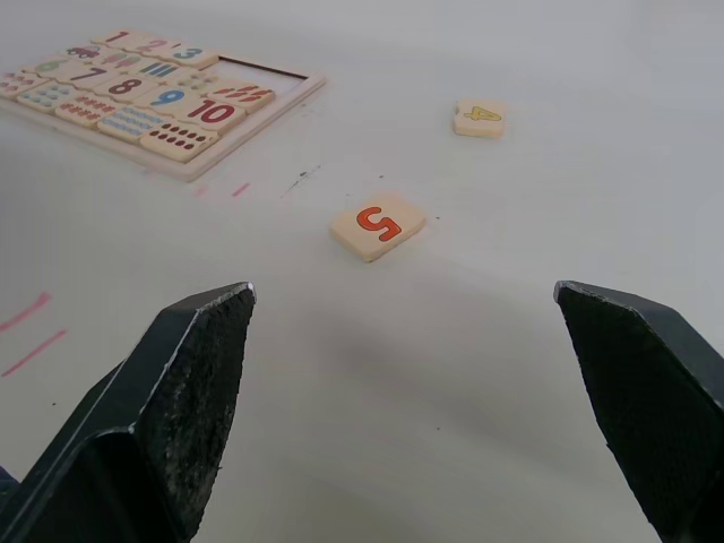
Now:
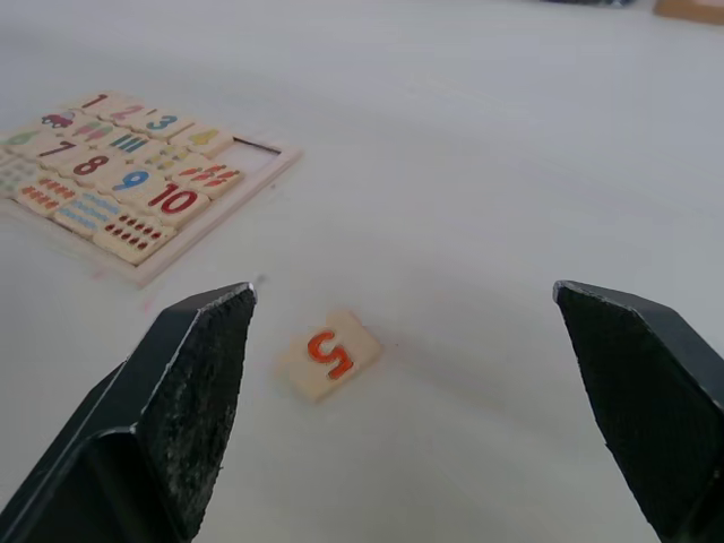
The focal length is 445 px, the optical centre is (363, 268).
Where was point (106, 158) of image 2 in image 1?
[139, 81]
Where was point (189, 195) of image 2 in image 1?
[226, 108]
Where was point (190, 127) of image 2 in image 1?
[216, 57]
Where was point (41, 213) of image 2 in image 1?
[83, 123]
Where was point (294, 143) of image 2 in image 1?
[318, 69]
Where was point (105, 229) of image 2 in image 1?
[150, 134]
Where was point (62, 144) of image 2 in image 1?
[93, 70]
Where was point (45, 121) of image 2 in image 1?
[71, 53]
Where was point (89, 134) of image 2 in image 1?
[118, 62]
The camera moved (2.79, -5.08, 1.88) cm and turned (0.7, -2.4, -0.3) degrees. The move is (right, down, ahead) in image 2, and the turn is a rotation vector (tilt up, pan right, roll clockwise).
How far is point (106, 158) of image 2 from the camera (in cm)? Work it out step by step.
Same point in image 1: (139, 81)
Lens distortion: small
Corrected for the turn = (139, 81) rotated by (-0.7, 2.4, 0.3) degrees = (164, 90)
Shift in y = 90 - 158 = -68 px
Pixels from centre = 90 - 268 = -178 px
Depth = (focal length × move down - pixels from centre × move ahead) / shift = (445 × (-5.08) - (-178) × 1.88) / (-68) = (-2260.6 - (-334.64)) / (-68) = -1925.96 / (-68) = 28.3 cm
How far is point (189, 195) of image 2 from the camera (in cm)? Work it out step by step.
Same point in image 1: (226, 108)
Lens distortion: small
Corrected for the turn = (226, 108) rotated by (-0.7, 2.4, 0.3) degrees = (248, 115)
Shift in y = 115 - 195 = -80 px
Pixels from centre = 115 - 268 = -153 px
Depth = (focal length × move down - pixels from centre × move ahead) / shift = (445 × (-5.08) - (-153) × 1.88) / (-80) = (-2260.6 - (-287.64)) / (-80) = -1972.96 / (-80) = 24.7 cm
